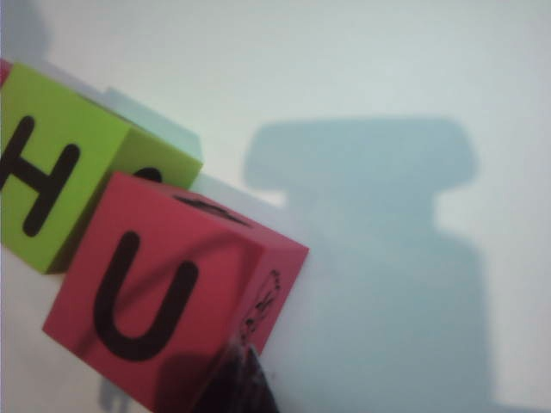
[request] depth from camera for the surface at (234, 364)
[reply] roughly 8.9cm
[request] Determine the distance from the surface at (234, 364) to the surface at (492, 216).
[reply] roughly 9.7cm
[request] Report the depth value at the surface at (440, 268).
[reply] roughly 13.3cm
[request] Is it the case that the surface at (337, 15) is closer to the camera than the surface at (466, 258)?
[reply] no
[request] Please compute the straight-line distance between the surface at (349, 191) and the surface at (460, 379).
[reply] roughly 7.2cm
[request] How far is it from the surface at (440, 268) over to the surface at (337, 15)?
[reply] roughly 10.3cm
